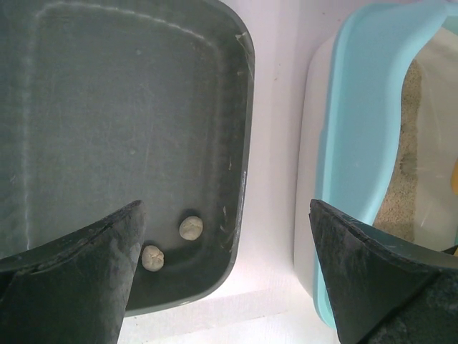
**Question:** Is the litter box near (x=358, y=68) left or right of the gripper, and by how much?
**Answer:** Roughly 15.5 cm to the right for the litter box near (x=358, y=68).

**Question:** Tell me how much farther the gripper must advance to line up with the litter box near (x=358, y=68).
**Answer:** It's 22.2 cm.

